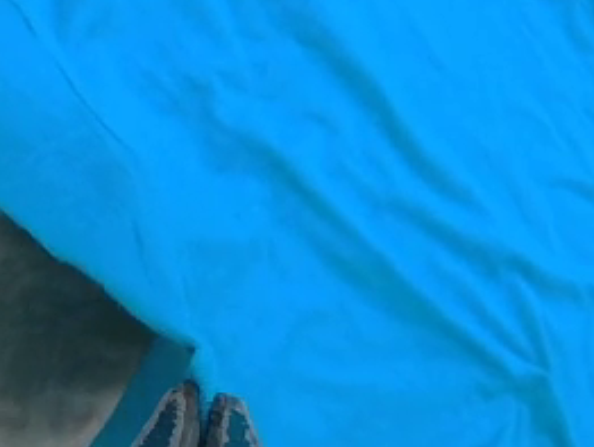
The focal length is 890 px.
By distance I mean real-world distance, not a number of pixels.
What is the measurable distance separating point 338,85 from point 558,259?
0.185 meters

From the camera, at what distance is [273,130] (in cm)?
38.6

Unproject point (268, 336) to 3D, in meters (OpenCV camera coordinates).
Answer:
(-0.012, 0.048, 0.368)

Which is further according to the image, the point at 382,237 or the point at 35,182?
the point at 382,237

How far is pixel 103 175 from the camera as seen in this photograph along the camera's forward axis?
21.9 cm

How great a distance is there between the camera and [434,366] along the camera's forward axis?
1.422 feet

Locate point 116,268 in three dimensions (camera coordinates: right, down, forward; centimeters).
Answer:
(-4.4, 1.1, 21.6)

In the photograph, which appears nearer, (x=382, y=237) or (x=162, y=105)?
(x=162, y=105)

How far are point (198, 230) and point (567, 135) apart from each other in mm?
283

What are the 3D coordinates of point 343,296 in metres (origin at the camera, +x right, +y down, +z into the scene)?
(0.020, 0.033, 0.400)

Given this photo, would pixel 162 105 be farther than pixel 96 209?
Yes

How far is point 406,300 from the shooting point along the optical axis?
16.85 inches

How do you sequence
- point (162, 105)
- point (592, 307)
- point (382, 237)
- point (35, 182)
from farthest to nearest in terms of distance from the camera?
point (592, 307) > point (382, 237) > point (162, 105) > point (35, 182)

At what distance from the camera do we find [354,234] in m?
0.410

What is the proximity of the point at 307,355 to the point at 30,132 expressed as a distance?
7.83 inches

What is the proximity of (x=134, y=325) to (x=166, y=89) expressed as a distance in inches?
3.71

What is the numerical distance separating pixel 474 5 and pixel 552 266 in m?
0.150

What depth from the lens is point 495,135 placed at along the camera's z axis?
0.494m

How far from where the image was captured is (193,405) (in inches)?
5.33

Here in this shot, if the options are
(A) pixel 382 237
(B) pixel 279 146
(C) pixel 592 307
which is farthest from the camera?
(C) pixel 592 307

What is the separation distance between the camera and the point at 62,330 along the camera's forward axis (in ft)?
1.014

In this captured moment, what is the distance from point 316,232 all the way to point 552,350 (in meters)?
0.182

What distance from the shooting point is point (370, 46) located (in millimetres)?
434
